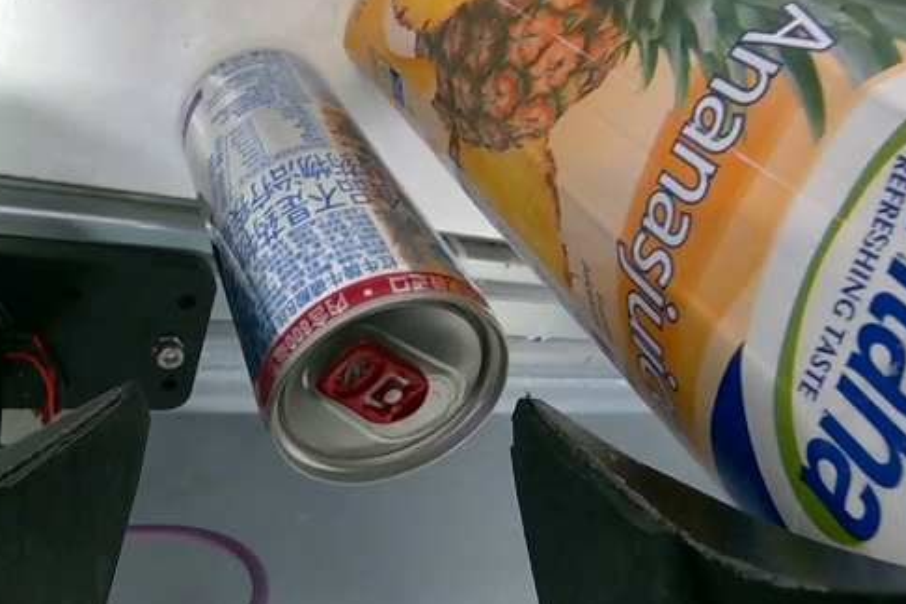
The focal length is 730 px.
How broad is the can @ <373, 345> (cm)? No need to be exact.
Around 5 centimetres across.

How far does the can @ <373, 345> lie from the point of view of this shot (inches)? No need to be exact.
About 6 inches from the camera.

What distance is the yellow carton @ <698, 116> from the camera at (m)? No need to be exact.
I'd say 0.11 metres.

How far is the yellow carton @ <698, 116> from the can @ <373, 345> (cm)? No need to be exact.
Roughly 7 centimetres.

